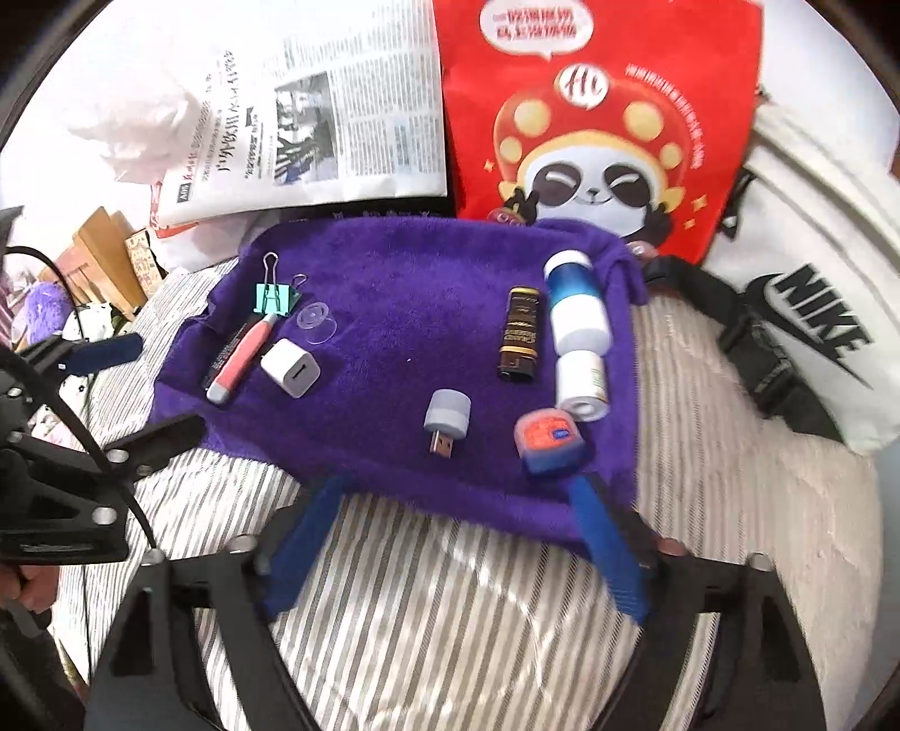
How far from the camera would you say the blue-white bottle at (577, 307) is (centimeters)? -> 19.7cm
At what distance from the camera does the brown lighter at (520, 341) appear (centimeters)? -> 21.7cm
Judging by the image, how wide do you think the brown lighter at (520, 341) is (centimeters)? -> 2.4cm
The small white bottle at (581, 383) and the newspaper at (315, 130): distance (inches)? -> 11.4in
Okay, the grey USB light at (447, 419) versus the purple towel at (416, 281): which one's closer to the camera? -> the grey USB light
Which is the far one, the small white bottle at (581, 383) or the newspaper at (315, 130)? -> the newspaper
